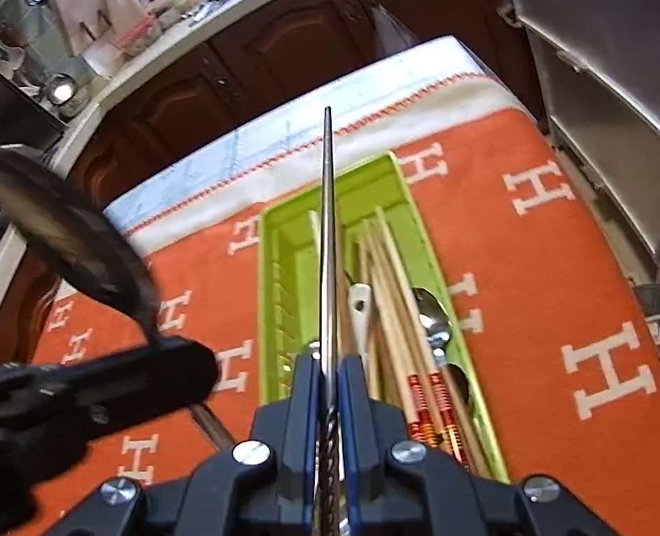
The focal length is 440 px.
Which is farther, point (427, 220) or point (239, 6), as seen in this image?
point (239, 6)

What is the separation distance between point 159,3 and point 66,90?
48.8 cm

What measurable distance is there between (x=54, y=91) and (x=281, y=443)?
134.7 cm

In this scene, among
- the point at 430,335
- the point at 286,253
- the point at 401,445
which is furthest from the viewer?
the point at 286,253

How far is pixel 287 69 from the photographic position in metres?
0.991

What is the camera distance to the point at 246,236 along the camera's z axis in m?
0.421

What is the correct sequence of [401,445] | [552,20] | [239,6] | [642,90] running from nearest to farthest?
1. [401,445]
2. [642,90]
3. [552,20]
4. [239,6]

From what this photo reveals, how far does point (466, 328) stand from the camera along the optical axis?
25.7cm

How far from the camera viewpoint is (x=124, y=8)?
115.4cm

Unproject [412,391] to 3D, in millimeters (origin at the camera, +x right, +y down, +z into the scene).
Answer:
(46, 68, 231)

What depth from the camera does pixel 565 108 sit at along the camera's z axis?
0.915 m

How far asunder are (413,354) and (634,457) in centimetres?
14.0

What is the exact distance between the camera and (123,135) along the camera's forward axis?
1.051 meters

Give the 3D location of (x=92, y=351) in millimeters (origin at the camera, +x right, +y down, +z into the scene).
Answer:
(-273, 98, 441)

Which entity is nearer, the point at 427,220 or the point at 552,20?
the point at 427,220

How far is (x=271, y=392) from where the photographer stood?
0.244 metres

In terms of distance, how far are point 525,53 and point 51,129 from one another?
1273mm

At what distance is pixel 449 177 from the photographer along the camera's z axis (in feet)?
1.113

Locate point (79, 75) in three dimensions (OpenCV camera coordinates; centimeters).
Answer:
(-75.4, -57.1, 105.2)

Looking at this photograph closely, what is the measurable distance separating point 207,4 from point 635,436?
1359mm

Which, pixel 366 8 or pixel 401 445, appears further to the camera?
pixel 366 8

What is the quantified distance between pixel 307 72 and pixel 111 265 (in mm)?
1019

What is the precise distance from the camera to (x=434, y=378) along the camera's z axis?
0.227m
